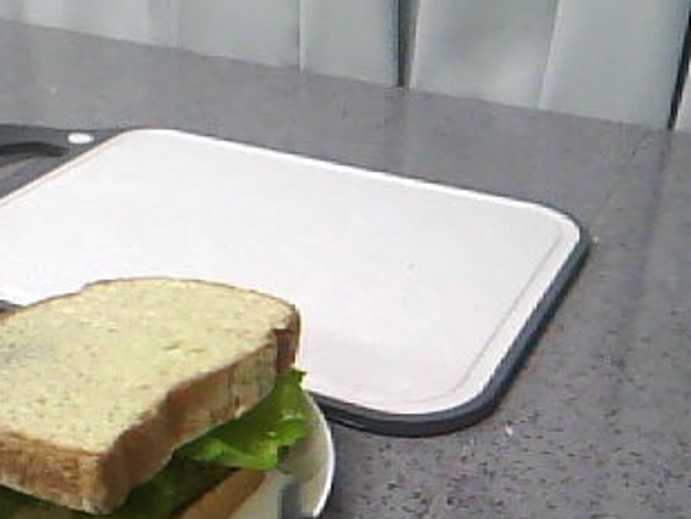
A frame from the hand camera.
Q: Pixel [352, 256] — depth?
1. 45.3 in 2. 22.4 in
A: 2.
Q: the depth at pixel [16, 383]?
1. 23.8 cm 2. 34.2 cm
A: 2.
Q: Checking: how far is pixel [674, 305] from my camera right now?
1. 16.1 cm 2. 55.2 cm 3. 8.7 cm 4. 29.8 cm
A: 2.
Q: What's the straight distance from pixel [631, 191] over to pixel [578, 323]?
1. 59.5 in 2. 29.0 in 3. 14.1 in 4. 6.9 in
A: 4.
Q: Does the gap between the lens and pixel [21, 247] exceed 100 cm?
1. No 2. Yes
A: 1.
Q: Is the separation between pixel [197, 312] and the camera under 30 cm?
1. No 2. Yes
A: 1.
